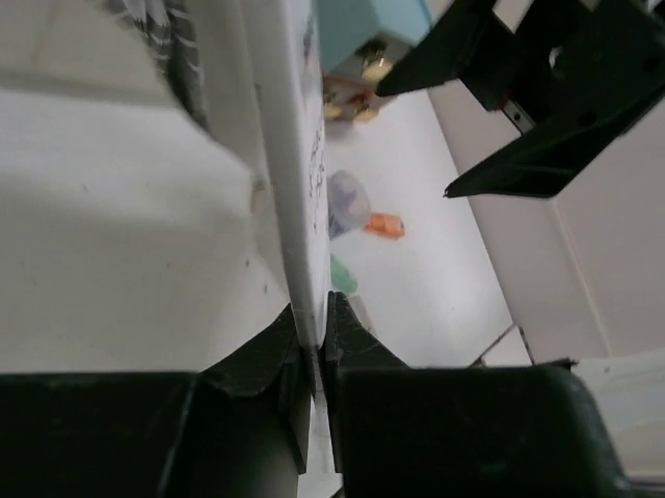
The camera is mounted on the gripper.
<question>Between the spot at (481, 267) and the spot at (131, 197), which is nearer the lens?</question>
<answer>The spot at (131, 197).</answer>
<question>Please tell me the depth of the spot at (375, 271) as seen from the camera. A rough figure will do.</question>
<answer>48 cm.</answer>
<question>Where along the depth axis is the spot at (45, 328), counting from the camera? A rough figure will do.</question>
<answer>23 cm.</answer>
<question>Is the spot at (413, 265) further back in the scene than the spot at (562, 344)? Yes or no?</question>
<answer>No.</answer>
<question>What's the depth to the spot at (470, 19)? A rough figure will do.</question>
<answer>26 cm.</answer>
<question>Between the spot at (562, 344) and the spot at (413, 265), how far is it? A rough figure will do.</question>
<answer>39 cm.</answer>
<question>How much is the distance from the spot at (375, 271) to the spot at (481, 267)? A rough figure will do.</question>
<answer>33 cm.</answer>
